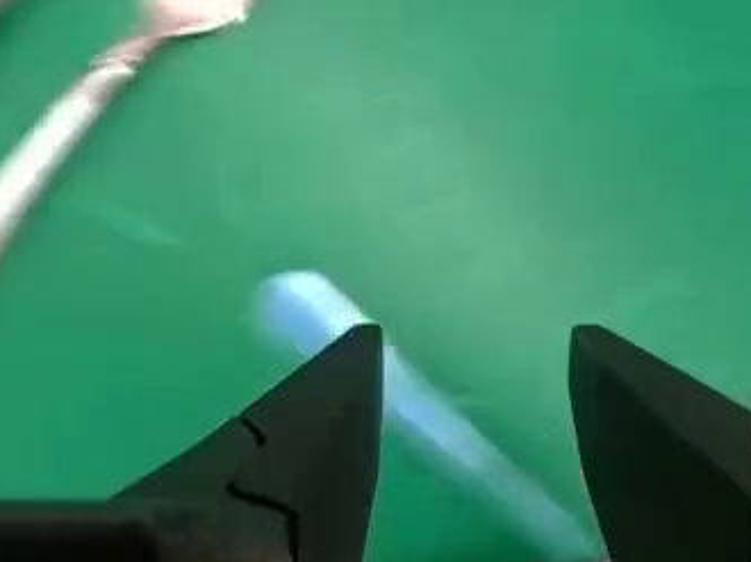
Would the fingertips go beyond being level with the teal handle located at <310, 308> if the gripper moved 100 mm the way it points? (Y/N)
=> Y
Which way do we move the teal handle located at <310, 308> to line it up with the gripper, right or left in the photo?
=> Right
